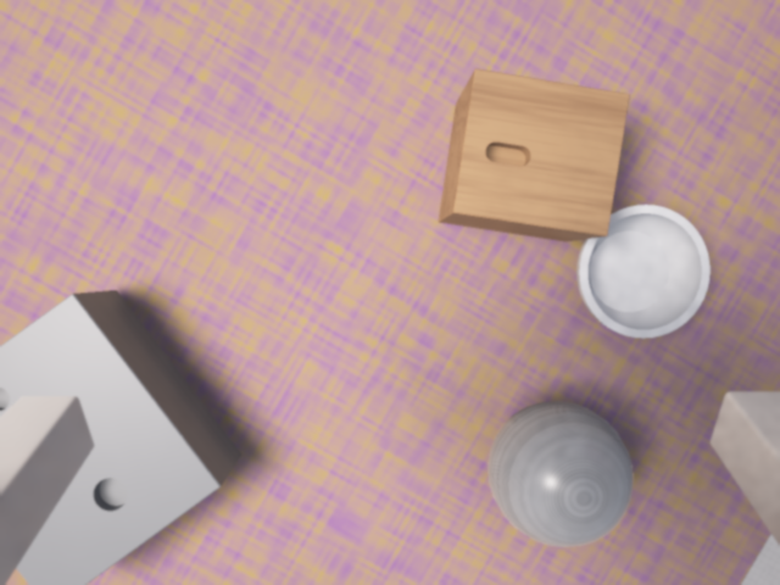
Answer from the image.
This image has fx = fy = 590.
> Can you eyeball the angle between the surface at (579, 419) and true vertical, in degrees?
26°
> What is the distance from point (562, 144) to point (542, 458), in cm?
13.7cm
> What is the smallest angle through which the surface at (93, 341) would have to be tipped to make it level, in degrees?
0°
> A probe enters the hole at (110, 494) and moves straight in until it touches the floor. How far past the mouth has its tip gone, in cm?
0.6cm
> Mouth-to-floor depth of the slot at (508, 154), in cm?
0.8cm
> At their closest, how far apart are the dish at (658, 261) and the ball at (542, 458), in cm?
4.2cm
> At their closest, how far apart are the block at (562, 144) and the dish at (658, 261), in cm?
0.4cm
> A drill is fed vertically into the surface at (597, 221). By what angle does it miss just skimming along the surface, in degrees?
90°
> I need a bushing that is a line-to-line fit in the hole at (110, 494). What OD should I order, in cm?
1.5cm
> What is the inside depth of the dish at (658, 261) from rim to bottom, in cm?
1.7cm
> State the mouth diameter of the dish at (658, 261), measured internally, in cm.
5.8cm
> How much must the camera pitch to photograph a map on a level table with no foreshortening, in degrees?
3°
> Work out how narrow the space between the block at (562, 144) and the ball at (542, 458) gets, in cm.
7.9cm
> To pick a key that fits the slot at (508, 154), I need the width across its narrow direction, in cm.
0.9cm
